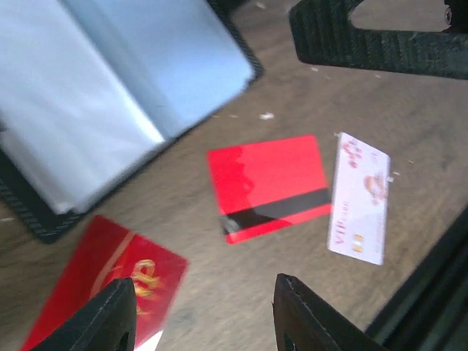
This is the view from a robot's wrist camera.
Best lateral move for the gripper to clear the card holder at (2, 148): right.
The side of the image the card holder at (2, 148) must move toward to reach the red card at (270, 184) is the right.
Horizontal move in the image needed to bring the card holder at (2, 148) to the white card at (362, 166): right.
